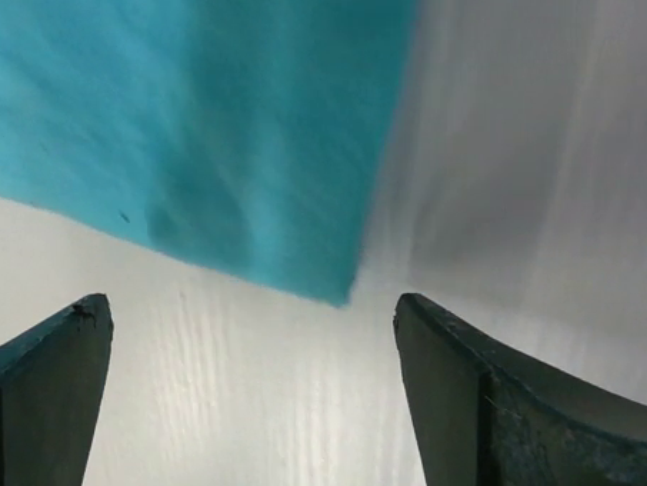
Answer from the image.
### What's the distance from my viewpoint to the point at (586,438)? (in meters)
0.067

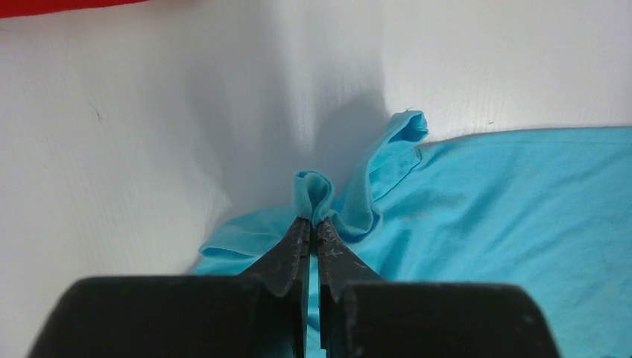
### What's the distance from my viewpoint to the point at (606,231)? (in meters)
0.258

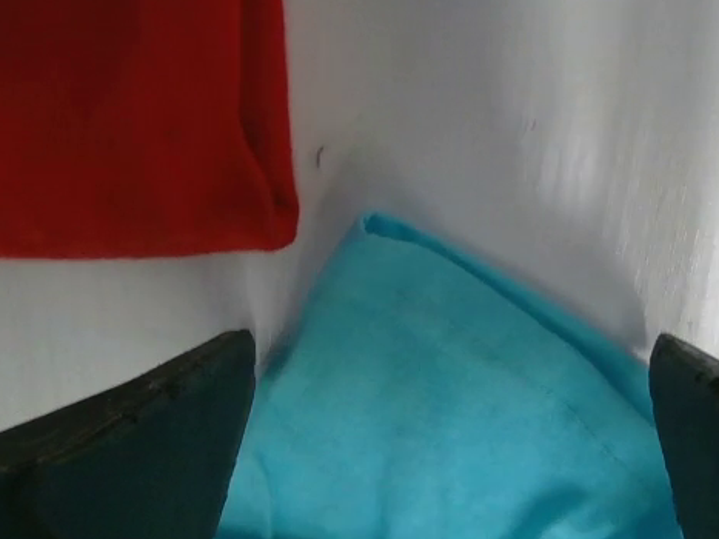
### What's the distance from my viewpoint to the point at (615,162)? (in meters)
0.130

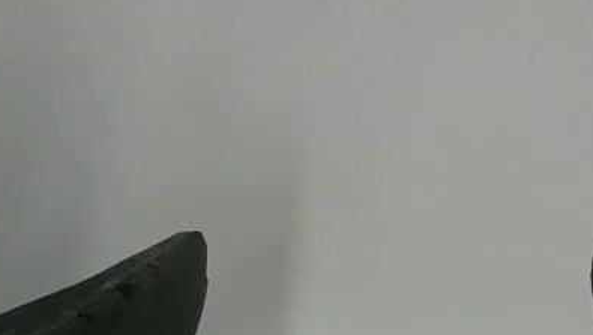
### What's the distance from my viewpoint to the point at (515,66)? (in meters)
0.370

